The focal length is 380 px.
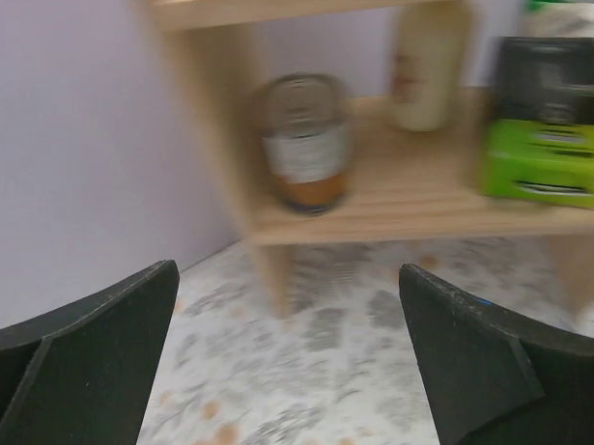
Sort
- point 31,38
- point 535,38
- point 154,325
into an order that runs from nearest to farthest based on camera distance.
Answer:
point 154,325
point 31,38
point 535,38

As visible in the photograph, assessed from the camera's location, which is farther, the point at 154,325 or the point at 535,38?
the point at 535,38

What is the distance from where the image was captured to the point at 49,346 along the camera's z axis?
72mm

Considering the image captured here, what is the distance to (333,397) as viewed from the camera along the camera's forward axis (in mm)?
466

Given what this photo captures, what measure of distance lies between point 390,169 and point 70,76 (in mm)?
317

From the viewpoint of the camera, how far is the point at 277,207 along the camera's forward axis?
374 mm

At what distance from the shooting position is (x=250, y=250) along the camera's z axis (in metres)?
0.377

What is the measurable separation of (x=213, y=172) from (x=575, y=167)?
0.922ft

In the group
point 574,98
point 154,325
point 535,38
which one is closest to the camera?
point 154,325

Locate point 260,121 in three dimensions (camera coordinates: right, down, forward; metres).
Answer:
(-0.029, -0.079, 0.297)

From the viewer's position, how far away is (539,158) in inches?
11.97

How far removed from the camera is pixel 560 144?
309mm

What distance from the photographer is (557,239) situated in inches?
20.05

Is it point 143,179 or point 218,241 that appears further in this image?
point 218,241

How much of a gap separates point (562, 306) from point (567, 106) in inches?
11.44

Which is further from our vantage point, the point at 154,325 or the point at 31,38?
the point at 31,38

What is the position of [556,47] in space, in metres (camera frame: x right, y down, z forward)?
(0.255, -0.172, 0.373)

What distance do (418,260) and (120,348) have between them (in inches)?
20.10

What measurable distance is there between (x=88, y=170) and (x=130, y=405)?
37.4 cm

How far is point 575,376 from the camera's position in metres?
0.057

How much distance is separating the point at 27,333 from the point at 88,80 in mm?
347

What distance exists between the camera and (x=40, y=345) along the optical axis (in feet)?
0.232

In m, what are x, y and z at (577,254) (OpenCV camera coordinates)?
(0.348, 0.040, 0.470)
